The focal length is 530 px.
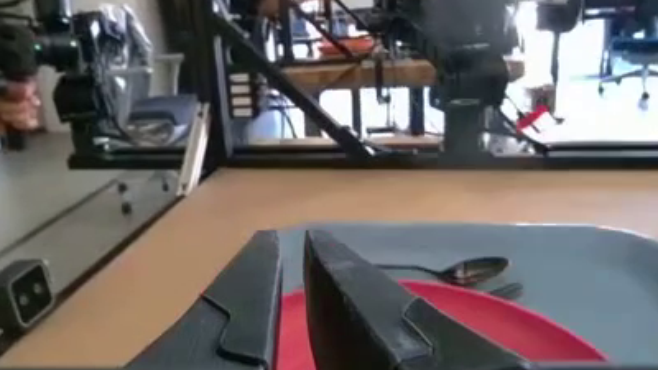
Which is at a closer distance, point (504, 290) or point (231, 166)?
point (504, 290)

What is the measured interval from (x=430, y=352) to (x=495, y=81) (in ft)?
2.313

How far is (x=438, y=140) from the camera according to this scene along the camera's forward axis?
854mm

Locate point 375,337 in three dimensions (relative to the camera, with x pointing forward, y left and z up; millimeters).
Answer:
(67, -5, -19)

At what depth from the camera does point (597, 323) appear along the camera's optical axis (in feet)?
1.383

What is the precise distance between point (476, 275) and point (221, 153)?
1.621 feet

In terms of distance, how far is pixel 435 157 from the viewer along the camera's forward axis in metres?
0.801

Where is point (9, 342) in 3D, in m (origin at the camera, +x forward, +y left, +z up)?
(0.412, 0.265, -0.132)

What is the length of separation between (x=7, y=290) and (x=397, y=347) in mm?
443

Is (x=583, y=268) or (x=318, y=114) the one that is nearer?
(x=583, y=268)

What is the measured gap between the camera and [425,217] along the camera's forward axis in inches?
25.33

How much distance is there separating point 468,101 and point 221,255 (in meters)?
0.395

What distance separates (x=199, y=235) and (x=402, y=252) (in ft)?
0.754

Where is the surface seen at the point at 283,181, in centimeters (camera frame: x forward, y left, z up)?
(78.8, 6.8, 0.5)

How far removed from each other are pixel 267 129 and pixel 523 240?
0.535m

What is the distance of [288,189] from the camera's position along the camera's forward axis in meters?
0.748

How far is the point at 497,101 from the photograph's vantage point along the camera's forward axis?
0.744 meters

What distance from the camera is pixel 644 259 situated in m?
0.493

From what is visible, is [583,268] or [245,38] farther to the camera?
[245,38]

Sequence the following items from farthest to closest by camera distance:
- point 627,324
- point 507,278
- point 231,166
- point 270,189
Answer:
point 231,166
point 270,189
point 507,278
point 627,324

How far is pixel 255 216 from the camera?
665mm

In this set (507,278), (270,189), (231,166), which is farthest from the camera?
(231,166)

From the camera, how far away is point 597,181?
0.728 meters
